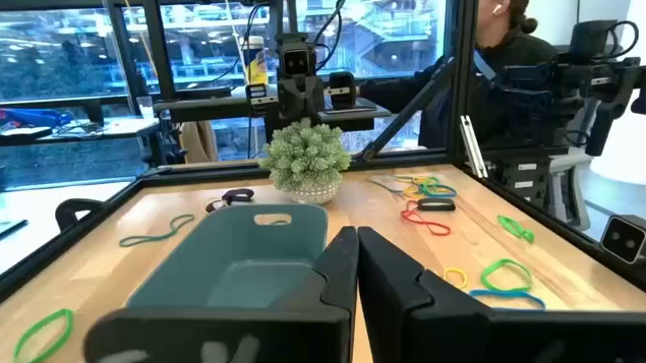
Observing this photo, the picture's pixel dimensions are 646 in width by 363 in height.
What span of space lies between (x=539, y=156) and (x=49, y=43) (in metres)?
3.431

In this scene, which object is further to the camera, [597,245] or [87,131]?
[87,131]

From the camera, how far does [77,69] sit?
2.696m

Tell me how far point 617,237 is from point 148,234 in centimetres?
63.9

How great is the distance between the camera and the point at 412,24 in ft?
9.461

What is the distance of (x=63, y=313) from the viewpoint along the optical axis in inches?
14.14

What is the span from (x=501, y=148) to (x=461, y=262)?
1.389 feet

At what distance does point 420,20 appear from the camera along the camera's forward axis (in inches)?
113.12

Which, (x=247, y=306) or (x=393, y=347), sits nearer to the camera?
(x=393, y=347)

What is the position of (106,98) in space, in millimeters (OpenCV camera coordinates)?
(-1732, -667, 2638)

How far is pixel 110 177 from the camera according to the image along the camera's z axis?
313.2 centimetres

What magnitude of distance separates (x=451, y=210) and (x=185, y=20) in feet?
9.755

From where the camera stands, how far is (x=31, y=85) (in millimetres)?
2713

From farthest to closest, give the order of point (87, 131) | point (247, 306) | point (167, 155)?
point (167, 155) → point (87, 131) → point (247, 306)

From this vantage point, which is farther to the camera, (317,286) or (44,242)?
(44,242)

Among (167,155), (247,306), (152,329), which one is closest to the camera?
(152,329)

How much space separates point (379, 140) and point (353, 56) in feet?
7.998

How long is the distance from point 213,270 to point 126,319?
0.369 meters

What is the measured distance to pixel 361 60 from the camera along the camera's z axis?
9.740ft

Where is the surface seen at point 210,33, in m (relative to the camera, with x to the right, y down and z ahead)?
(-0.962, -1.266, 2.818)

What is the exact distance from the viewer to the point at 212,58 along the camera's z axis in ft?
9.461

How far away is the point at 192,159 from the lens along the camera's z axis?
2094 mm

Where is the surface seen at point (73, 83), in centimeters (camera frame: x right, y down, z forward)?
(-206.0, -80.8, 272.8)
